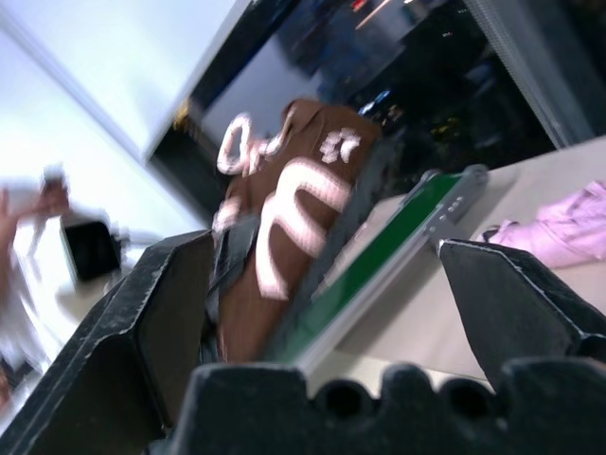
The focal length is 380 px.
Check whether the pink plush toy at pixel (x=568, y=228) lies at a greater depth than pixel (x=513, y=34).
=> no
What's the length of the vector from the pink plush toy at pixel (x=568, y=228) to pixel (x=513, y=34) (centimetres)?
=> Around 60.1cm.
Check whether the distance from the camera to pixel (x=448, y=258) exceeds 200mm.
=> no
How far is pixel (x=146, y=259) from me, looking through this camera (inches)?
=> It's roughly 2.9in from the lens.
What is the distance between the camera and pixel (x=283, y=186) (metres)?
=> Roughly 0.153m.
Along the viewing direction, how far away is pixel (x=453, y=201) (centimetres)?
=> Close to 48.7cm.
